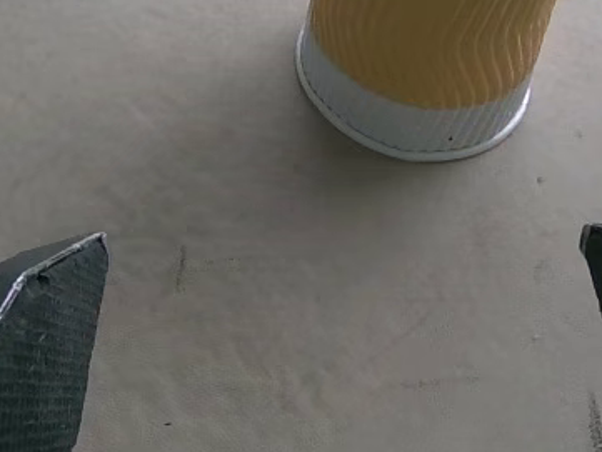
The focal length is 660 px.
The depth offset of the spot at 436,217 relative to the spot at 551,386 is 2.2 cm.
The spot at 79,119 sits 17.7 cm from the camera.
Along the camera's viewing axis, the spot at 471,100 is 17.0 cm out.
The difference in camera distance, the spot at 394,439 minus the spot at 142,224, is -2.3 cm.
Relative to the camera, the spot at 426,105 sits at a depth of 17.0 cm.
